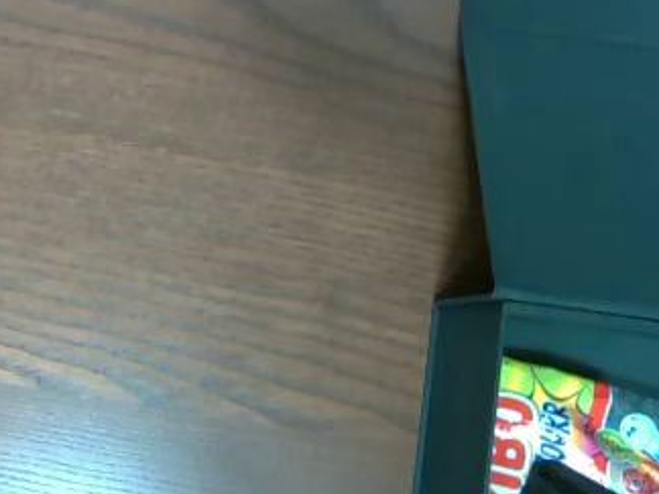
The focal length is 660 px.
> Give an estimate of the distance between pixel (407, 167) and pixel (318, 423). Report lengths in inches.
6.0 in
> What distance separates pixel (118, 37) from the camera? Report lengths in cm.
37.0 cm
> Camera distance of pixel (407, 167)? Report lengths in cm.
39.1 cm
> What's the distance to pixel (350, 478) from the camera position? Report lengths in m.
0.366 m
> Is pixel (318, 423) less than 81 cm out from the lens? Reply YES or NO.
YES
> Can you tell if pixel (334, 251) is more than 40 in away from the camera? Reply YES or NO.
NO
